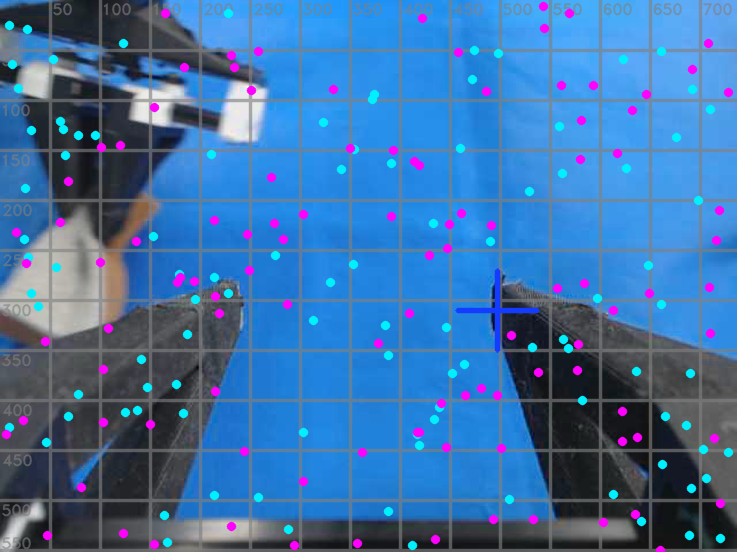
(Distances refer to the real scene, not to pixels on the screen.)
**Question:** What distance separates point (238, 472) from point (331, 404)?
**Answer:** 5.5 cm

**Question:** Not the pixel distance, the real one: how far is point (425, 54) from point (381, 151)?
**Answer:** 9.8 cm

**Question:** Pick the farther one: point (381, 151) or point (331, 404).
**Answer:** Point (381, 151)

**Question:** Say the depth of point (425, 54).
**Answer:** 51.0 cm

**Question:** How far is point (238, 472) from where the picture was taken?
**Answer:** 34.4 cm

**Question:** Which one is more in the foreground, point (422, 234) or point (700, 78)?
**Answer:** Point (422, 234)

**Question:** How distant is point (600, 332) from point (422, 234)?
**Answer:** 30.4 cm

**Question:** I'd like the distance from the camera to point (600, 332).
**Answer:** 12.0 cm

